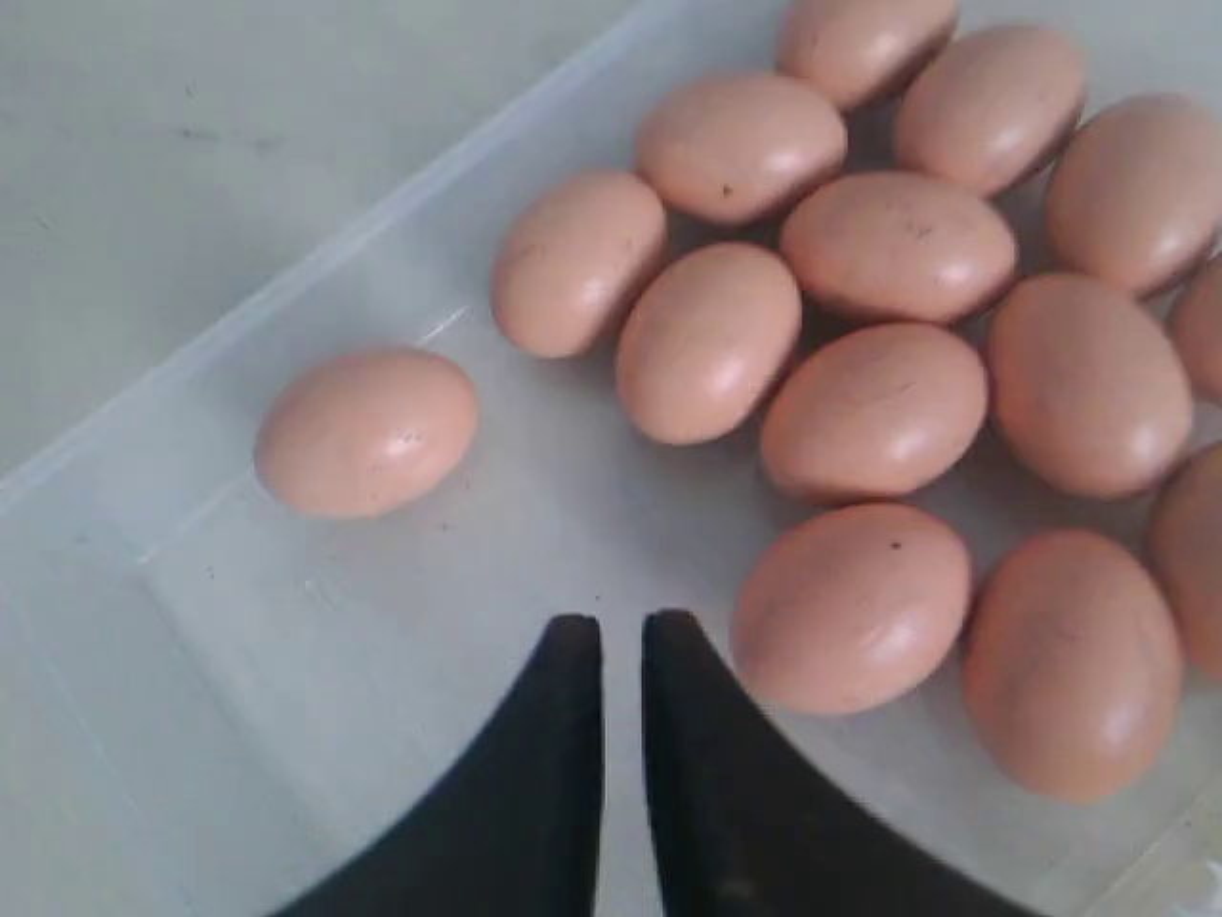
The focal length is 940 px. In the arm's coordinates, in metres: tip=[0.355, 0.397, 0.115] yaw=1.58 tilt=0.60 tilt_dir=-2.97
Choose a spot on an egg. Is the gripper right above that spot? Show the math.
Egg: pixel (852, 608)
Going straight down, the gripper lands at: (657, 664)
Gap right in the picture ~ 0.043 m
Gap up in the picture ~ 0.014 m
Picture right, in the arm's axes = (cos(yaw), sin(yaw)) = (cos(1.58), sin(1.58)) = (-0.009, 1.000)
Picture up, in the arm's axes = (-sin(yaw), cos(yaw)) = (-1.000, -0.009)
Move = gap right * picture right + gap up * picture up = 0.043 * (-0.009, 1.000) + 0.014 * (-1.000, -0.009) = (-0.014, 0.043) m
Target = tip + move = (0.355, 0.397) + (-0.014, 0.043) = (0.341, 0.440) m
Distance to move = sqrt((-0.014)**2 + 0.043**2) = 0.045 m
Lined up (within 0.02 m)? 0.045 >= 0.02, so no
